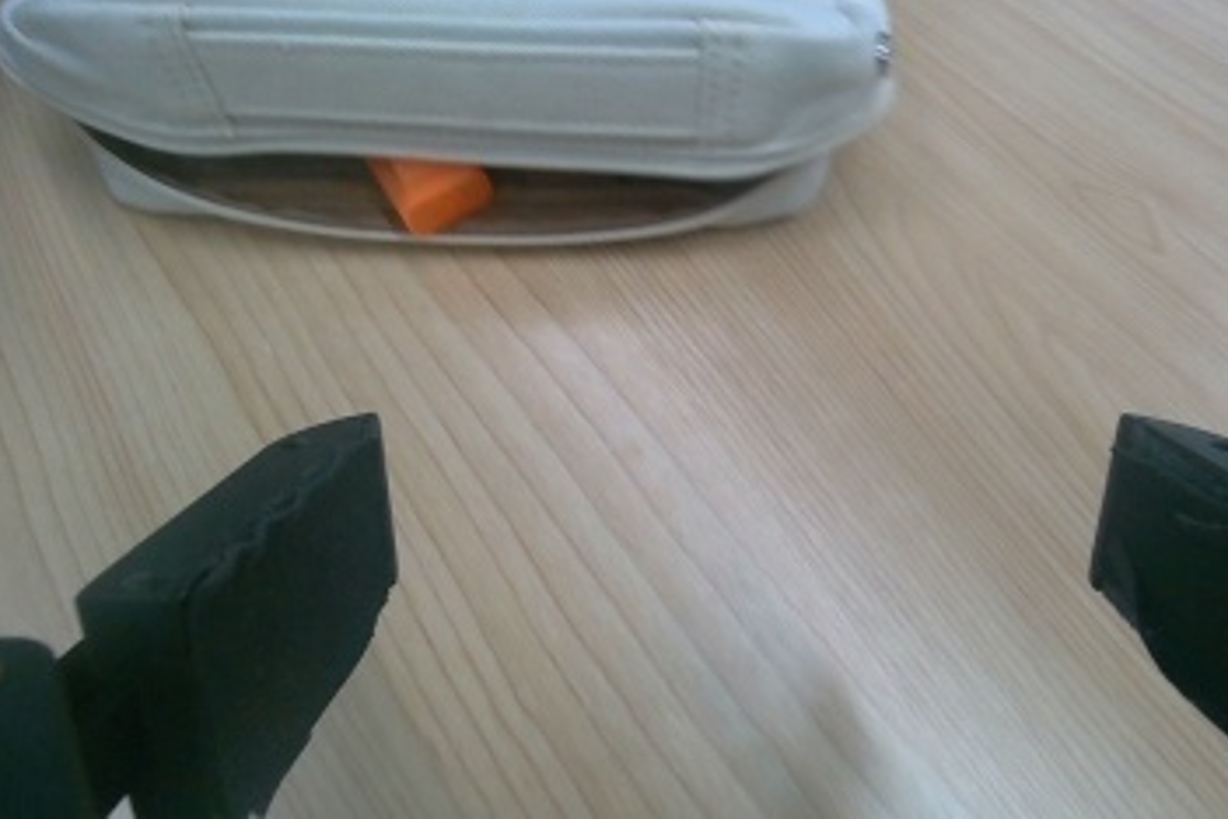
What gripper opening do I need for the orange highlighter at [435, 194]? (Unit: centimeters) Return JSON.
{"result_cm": 1.8}
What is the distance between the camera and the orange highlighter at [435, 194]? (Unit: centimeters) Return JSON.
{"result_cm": 19.3}
